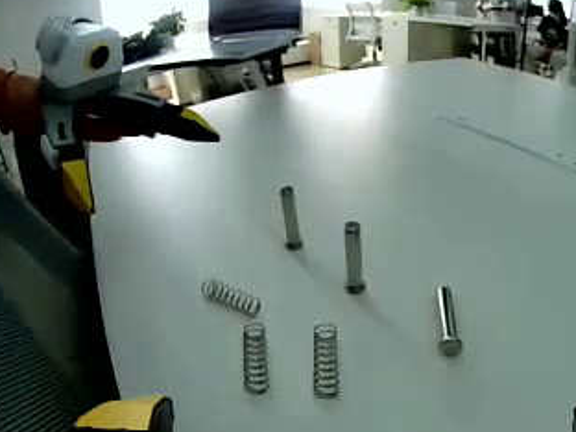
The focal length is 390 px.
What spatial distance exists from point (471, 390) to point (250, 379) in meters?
0.138

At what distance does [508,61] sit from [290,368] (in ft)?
14.844

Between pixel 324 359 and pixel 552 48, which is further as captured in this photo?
pixel 552 48

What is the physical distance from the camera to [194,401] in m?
0.225

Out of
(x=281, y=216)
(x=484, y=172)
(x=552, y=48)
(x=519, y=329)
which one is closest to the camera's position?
(x=519, y=329)

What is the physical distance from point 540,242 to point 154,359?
1.130 feet

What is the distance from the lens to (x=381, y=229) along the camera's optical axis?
361 millimetres

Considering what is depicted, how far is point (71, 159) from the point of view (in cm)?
30.7

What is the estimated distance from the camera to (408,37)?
11.574 feet

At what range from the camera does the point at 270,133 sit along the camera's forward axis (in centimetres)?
61.9

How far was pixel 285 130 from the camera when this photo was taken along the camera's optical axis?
2.054 feet

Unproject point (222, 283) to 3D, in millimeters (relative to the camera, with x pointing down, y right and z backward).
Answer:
(55, -55, -316)

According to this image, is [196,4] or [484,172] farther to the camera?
[196,4]

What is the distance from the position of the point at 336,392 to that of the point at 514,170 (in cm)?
37.7

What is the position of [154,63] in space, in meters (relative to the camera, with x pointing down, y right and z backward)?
(-0.406, -0.376, -0.966)

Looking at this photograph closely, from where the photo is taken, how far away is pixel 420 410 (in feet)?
0.649

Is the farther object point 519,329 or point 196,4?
point 196,4

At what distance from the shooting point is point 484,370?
0.212m

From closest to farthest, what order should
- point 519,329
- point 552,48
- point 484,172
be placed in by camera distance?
point 519,329
point 484,172
point 552,48

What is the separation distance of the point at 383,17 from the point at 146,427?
444.3 centimetres

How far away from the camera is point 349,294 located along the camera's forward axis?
0.291m

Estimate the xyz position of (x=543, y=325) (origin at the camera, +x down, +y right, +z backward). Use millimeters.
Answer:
(80, 181, -230)

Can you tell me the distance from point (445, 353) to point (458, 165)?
30.1 centimetres
